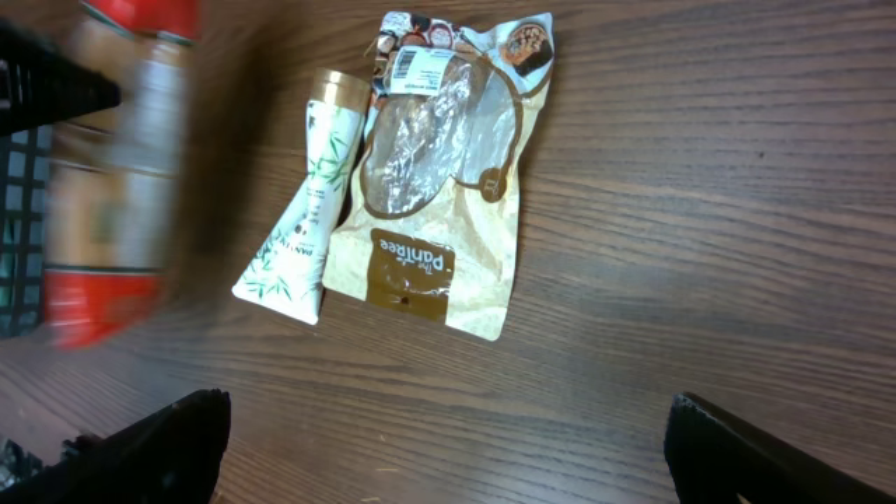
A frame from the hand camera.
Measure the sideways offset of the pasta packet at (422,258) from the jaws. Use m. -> left: 0.018 metres
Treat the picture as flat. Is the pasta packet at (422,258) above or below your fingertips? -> above
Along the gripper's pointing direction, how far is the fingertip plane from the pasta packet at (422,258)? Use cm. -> ~23.6 centimetres
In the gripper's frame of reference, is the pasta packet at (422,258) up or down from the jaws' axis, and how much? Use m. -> down: 0.076 metres
